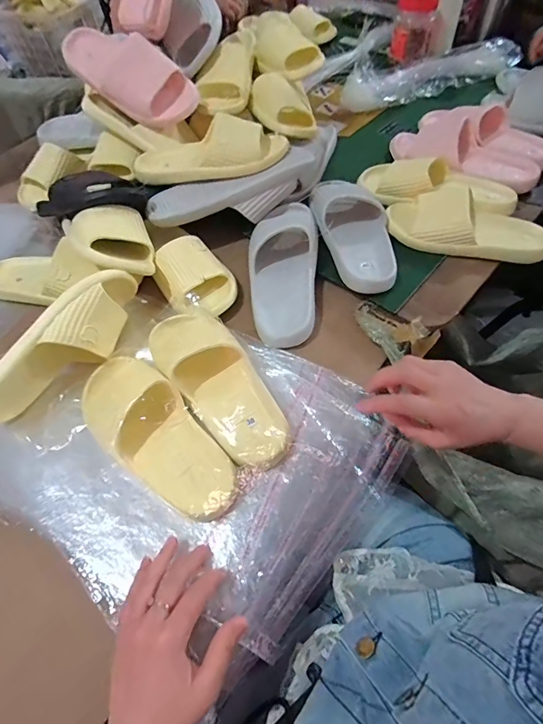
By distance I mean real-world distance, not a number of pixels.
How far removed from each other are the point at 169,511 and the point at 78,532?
9.4cm

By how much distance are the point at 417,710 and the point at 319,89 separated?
3.628 ft

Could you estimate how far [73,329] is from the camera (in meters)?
0.48

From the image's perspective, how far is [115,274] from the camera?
0.52 meters

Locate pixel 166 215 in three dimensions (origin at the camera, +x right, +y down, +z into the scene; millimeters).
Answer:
(-164, -228, 626)

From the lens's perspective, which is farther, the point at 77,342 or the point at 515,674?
the point at 77,342

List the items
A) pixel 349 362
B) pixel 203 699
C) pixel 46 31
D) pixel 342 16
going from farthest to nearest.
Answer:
pixel 46 31 → pixel 342 16 → pixel 349 362 → pixel 203 699

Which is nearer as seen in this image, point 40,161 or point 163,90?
point 163,90

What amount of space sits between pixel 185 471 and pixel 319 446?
15.4 cm

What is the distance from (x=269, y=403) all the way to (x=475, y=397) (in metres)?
0.22

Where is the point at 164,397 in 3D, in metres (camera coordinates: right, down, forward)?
(-0.124, 0.041, 0.467)

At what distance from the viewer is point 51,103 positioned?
35.70 inches

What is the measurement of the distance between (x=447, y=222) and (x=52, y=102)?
900 millimetres

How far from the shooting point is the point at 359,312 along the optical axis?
0.57 metres

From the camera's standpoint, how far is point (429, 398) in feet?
1.23

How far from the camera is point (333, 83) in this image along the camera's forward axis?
970 millimetres

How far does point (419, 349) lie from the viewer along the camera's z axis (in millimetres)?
537

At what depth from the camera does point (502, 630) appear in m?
0.25

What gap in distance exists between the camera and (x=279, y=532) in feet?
1.40

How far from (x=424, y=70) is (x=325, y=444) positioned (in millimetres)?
928

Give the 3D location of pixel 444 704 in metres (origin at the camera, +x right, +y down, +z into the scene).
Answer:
(0.102, 0.202, 0.236)

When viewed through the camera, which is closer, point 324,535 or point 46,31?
point 324,535

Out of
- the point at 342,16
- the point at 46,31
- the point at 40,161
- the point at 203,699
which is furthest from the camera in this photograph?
the point at 46,31
